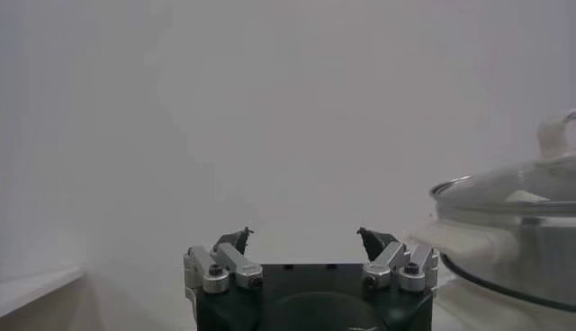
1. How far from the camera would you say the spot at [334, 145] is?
Maybe 58.1 cm.
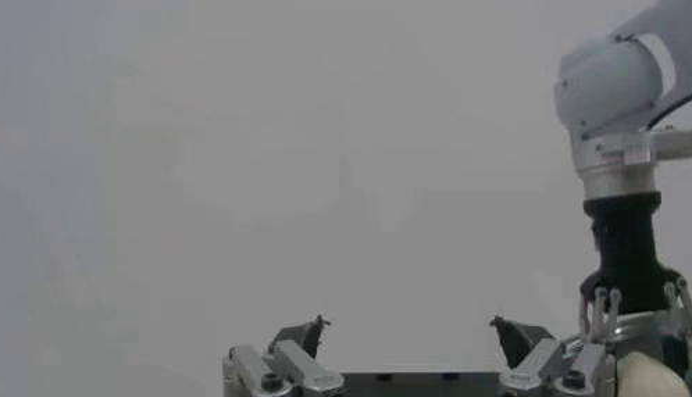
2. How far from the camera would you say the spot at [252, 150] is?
Maybe 63.9 cm.
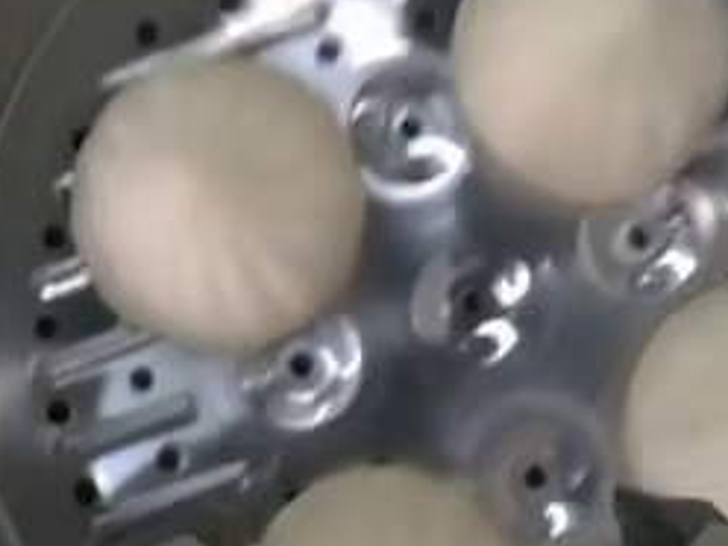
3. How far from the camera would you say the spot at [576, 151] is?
Maybe 24.4 cm.
